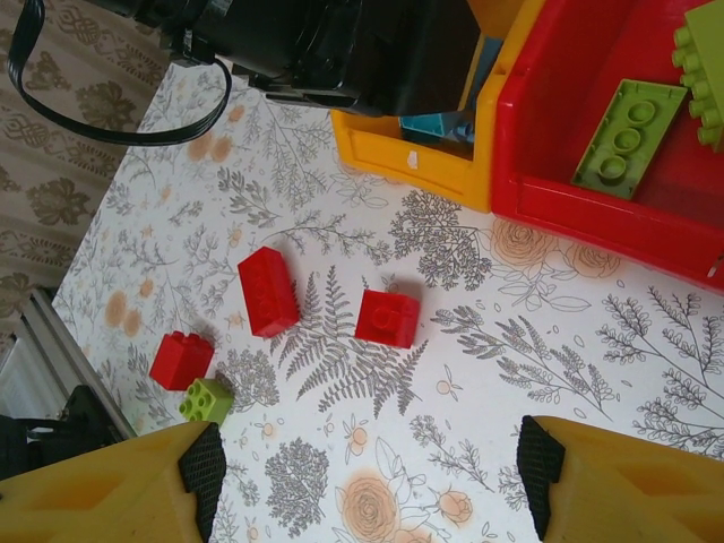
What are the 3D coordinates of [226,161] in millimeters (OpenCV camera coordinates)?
(-137, -109, 437)

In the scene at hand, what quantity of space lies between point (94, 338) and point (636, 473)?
1.797ft

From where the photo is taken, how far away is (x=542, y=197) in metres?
0.220

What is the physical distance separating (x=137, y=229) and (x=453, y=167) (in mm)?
394

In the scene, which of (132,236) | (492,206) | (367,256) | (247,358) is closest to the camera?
(492,206)

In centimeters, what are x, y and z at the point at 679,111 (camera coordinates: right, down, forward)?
(16.2, -8.2, 22.5)

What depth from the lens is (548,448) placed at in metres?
0.080

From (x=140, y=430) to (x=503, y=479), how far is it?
33.5cm

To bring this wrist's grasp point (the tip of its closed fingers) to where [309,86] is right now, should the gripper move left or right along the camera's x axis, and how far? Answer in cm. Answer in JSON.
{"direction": "left", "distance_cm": 2.2}

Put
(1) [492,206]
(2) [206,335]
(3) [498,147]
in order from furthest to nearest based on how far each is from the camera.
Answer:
1. (2) [206,335]
2. (1) [492,206]
3. (3) [498,147]

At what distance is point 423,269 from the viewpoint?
293 mm

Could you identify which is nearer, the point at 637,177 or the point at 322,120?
the point at 637,177

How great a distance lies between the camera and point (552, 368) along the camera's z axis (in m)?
0.238

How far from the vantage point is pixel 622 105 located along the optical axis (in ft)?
0.781

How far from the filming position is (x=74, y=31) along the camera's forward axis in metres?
0.520

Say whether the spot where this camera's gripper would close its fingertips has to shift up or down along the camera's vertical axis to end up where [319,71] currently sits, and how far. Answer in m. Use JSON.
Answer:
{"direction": "up", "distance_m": 0.110}

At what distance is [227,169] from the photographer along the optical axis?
0.433 meters

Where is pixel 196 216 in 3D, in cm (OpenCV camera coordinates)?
(-17.0, -5.5, 44.2)

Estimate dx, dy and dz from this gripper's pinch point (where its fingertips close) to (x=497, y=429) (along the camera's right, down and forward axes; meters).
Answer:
(0.072, 0.053, 0.152)

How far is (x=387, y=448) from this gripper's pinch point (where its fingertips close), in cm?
19.9

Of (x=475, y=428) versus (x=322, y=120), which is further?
(x=322, y=120)

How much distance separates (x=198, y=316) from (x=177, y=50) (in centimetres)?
28.9

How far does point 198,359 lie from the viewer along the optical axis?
371mm

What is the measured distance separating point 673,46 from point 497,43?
0.309 feet

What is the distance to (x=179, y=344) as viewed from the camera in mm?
361

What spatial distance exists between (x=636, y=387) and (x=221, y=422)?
29.4cm
